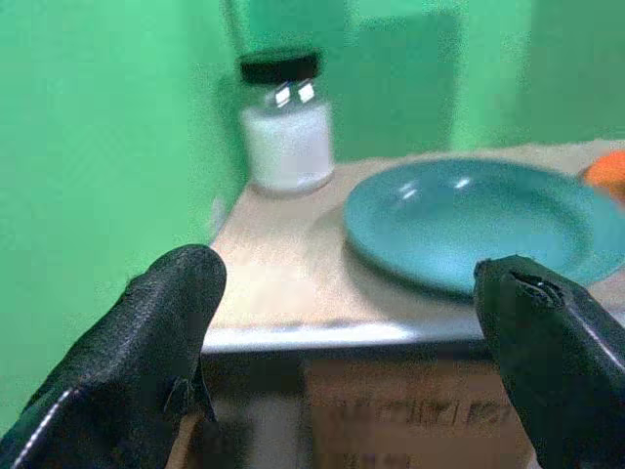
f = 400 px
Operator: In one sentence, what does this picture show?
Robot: A gripper's two dark fingers reach toward a tabletop holding a teal plate and a dark-lidded jar, with green surfaces behind.
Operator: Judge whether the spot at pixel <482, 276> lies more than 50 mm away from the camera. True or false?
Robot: True
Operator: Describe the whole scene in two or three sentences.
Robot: Two dark gripper fingers frame a light tan surface with a teal plate and a jar of white contents under a dark lid. Part of an orange object shows at the right edge, and the background is bright green. Below the surface is a brown cardboard box with dark printing on it.
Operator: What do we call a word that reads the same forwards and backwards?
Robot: It is called a palindrome.
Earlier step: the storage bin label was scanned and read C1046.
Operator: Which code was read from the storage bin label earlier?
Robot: C1046
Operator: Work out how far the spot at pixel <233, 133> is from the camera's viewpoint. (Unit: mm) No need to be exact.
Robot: 471 mm
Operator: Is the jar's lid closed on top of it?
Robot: Yes, it is.
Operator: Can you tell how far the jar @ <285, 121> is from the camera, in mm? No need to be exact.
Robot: 436 mm
